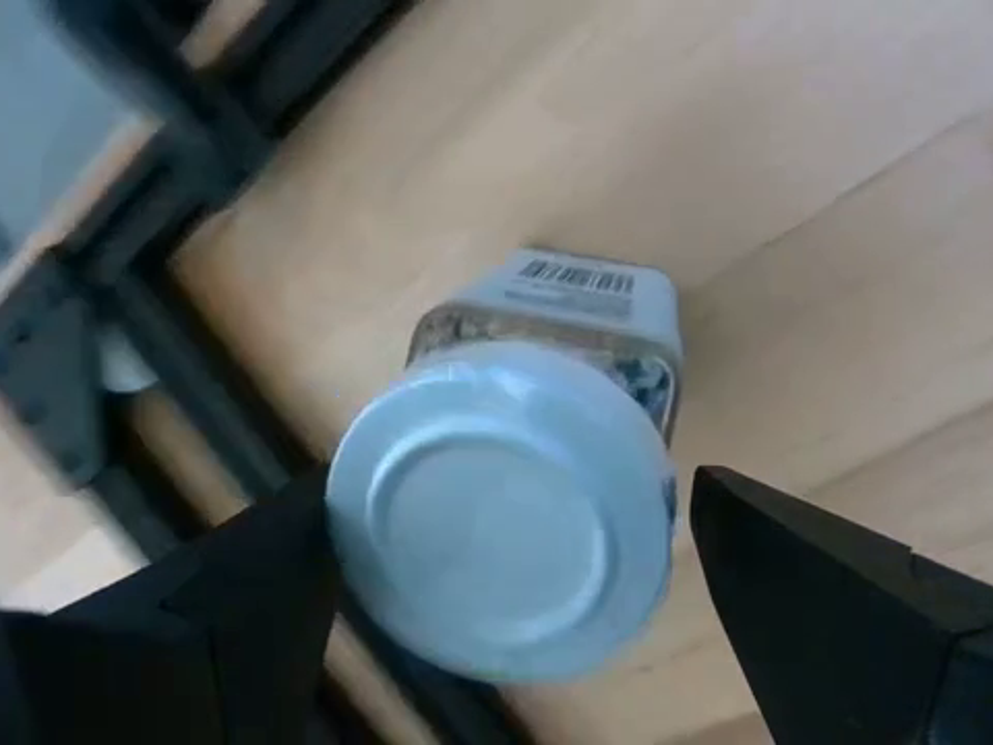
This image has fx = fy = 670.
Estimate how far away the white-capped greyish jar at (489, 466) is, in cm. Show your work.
Real size: about 4.2 cm
Endpoints: (333, 460), (676, 474)
Size in the image = sqrt((676 - 333)^2 + (474 - 460)^2) = 343 px
Depth = focal length * real size / size in the image = 670 * 4.2 / 343 = 8.2 cm
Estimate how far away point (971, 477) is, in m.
0.164
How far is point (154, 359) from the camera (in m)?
0.202
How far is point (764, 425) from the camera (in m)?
0.175
